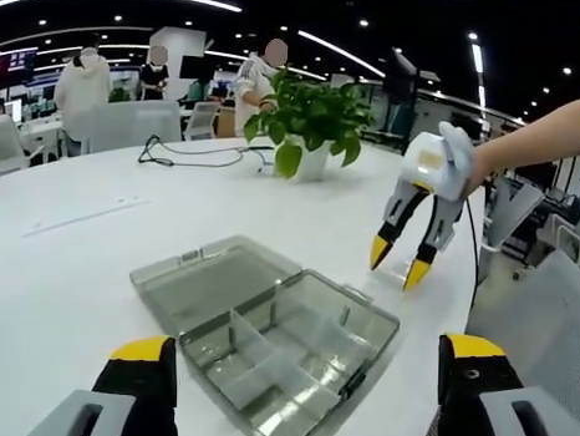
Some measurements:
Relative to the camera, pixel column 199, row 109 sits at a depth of 102 inches.
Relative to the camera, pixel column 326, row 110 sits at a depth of 24 inches.
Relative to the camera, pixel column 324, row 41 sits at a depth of 176 inches.
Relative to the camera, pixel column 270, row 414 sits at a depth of 7 inches.
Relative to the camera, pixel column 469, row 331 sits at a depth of 47 inches.
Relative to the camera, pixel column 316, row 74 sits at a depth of 203 inches.
